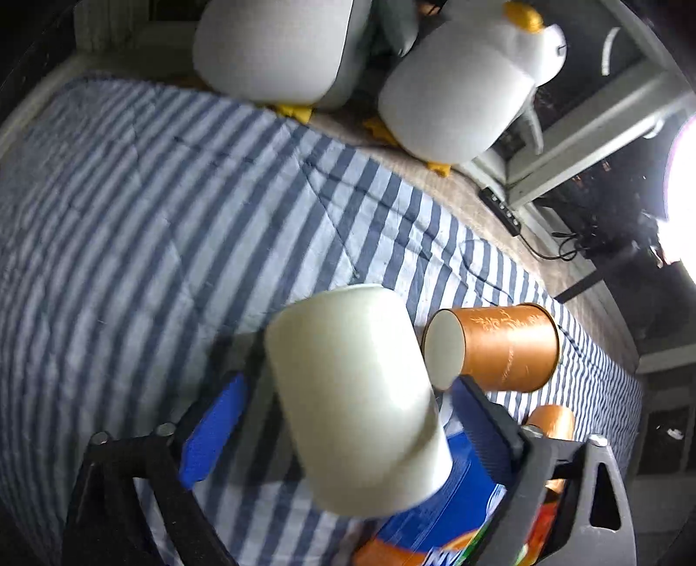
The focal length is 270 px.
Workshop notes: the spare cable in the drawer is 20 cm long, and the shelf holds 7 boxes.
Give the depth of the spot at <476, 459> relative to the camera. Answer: 12.0 cm from the camera.
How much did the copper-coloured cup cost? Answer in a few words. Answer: I can't tell its price.
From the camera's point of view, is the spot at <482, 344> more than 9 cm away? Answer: yes
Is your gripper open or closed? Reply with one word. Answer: Open
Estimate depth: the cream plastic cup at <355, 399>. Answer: Roughly 9.0 cm.
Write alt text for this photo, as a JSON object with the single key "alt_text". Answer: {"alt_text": "A robot gripper with blue pads around a pale cup on striped fabric, with a copper-coloured cup beside it and two plush birds behind."}
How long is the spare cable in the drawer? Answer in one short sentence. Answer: The spare cable is 20 cm long.
